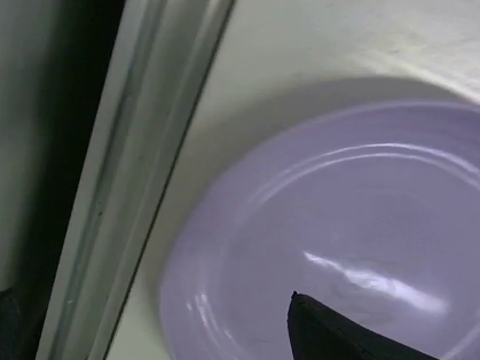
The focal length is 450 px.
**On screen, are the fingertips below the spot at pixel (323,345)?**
no

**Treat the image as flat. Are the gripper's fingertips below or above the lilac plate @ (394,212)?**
below

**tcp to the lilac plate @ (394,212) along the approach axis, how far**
approx. 61 millimeters

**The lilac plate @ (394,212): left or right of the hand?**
right

